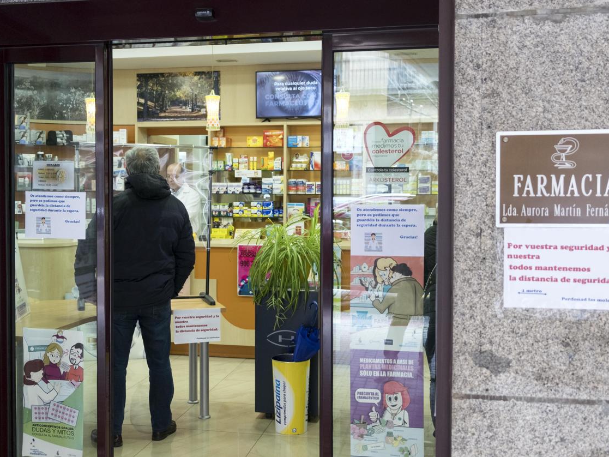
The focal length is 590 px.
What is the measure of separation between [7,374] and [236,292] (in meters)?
2.84

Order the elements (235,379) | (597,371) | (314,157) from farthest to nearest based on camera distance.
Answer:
(314,157) → (235,379) → (597,371)

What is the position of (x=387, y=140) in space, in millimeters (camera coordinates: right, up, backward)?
(386, 410, -2755)

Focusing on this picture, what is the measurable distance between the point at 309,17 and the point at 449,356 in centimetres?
190

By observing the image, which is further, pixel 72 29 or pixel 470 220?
pixel 72 29

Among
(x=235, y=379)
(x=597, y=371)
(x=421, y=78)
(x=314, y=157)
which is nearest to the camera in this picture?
(x=597, y=371)

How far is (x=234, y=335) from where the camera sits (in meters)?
5.78

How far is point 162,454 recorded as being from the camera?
3573 mm

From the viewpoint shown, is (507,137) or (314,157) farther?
(314,157)

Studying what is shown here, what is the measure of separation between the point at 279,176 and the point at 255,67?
4.59 ft

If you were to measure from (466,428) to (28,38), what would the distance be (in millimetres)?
2767

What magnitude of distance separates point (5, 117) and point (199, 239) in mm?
2481

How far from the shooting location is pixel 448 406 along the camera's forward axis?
128cm

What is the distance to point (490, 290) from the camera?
1.24 meters

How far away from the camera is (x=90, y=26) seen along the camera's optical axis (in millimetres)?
2874

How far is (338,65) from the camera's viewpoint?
2.73m

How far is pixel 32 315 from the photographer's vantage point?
10.1 ft

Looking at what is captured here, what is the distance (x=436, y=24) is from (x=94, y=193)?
1827 millimetres

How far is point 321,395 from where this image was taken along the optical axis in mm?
2772

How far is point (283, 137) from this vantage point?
7390mm

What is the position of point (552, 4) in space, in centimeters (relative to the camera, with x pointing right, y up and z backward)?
(52, 47, -123)

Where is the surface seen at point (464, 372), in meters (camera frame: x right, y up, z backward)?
(0.34, -0.31, -1.26)

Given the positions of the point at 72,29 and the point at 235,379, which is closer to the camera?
the point at 72,29
